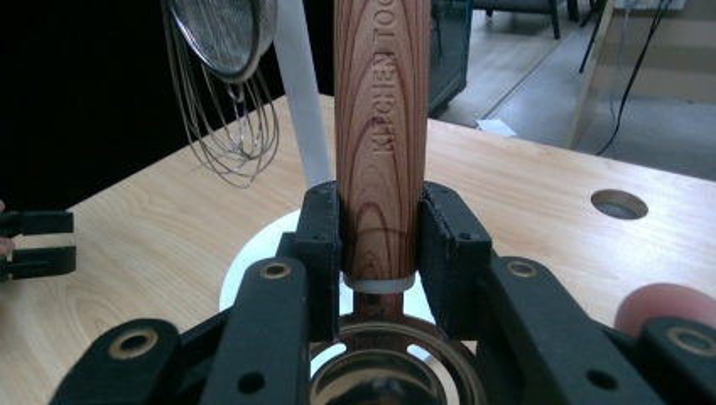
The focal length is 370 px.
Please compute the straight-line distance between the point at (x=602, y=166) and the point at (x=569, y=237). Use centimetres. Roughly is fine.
About 14 centimetres, straight-line.
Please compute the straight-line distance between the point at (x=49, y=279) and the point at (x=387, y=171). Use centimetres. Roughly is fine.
About 43 centimetres, straight-line.
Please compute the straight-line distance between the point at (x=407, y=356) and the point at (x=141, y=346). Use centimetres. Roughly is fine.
About 6 centimetres, straight-line.
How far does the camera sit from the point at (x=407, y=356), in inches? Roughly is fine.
Roughly 3 inches.
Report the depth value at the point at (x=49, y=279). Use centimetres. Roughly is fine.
Looks like 37 centimetres.
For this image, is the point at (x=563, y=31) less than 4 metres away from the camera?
Yes.
